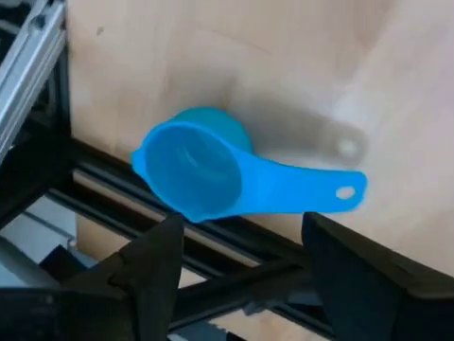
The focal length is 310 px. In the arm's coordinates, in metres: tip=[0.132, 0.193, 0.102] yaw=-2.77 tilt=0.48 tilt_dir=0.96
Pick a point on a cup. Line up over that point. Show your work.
Cup: at (220, 185)
Spot straight below the gripper: (297, 113)
Offset right in the picture: about -0.039 m
Offset up in the picture: about -0.049 m
Picture right, in the arm's axes = (cos(yaw), sin(yaw)) = (cos(-2.77), sin(-2.77)) = (-0.932, -0.363)
Picture up, in the arm's axes = (-sin(yaw), cos(yaw)) = (0.363, -0.932)
Move = offset right * picture right + offset up * picture up = -0.039 * (-0.932, -0.363) + (-0.049) * (0.363, -0.932) = (0.019, 0.060) m
Target = tip + move = (0.132, 0.193) + (0.019, 0.060) = (0.151, 0.253) m
Length of the move = sqrt(0.019^2 + 0.060^2) = 0.063 m
Lined up before the move (within 0.02 m)? 0.063 >= 0.02, so no
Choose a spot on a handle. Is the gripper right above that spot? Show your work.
Handle: at (315, 189)
Spot straight below the gripper: (297, 113)
Offset right in the picture: about 0.021 m
Offset up in the picture: about -0.026 m
Picture right, in the arm's axes = (cos(yaw), sin(yaw)) = (cos(-2.77), sin(-2.77)) = (-0.932, -0.363)
Picture up, in the arm's axes = (-sin(yaw), cos(yaw)) = (0.363, -0.932)
Move = offset right * picture right + offset up * picture up = 0.021 * (-0.932, -0.363) + (-0.026) * (0.363, -0.932) = (-0.029, 0.017) m
Target = tip + move = (0.132, 0.193) + (-0.029, 0.017) = (0.103, 0.210) m
Length of the move = sqrt((-0.029)^2 + 0.017^2) = 0.034 m
Lined up (within 0.02 m)? 0.034 >= 0.02, so no
